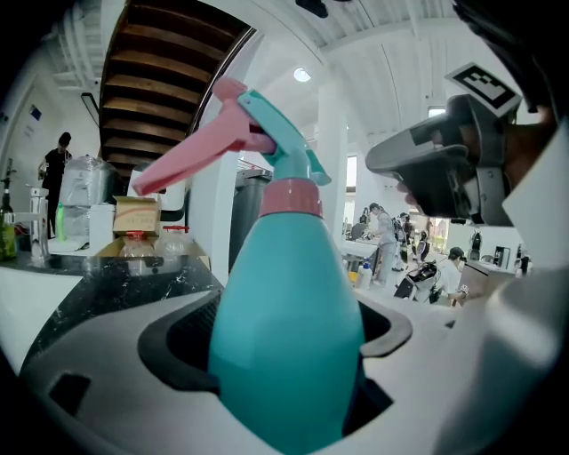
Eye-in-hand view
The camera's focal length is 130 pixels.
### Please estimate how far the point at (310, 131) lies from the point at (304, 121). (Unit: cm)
68.3 cm

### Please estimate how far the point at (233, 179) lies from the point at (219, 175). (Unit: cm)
7.9 cm

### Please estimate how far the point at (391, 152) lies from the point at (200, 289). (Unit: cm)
34.2 cm

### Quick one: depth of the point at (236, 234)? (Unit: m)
0.905 m

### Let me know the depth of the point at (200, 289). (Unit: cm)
20.7 cm

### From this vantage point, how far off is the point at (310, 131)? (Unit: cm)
525.5 cm

